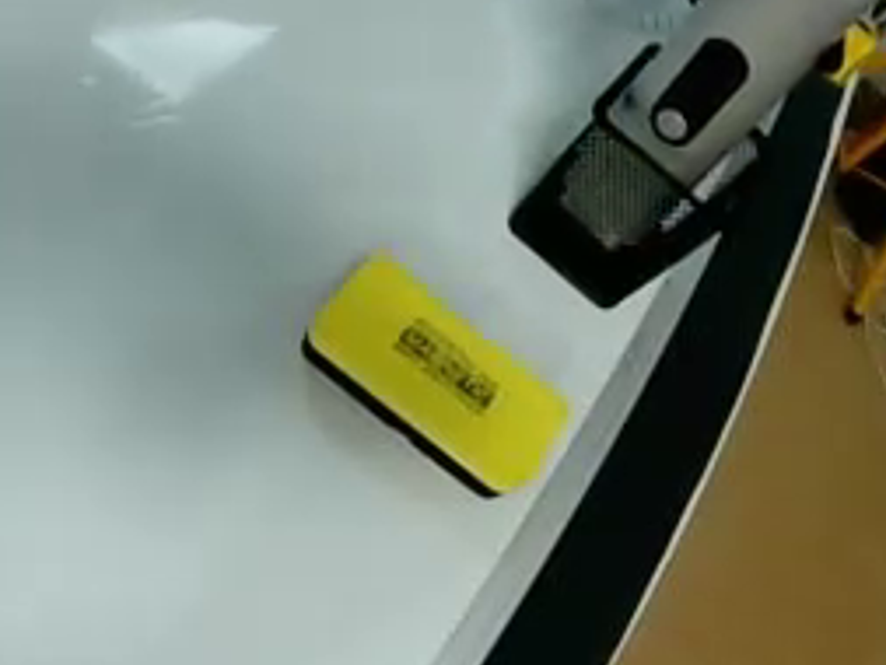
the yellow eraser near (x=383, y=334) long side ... 111 millimetres
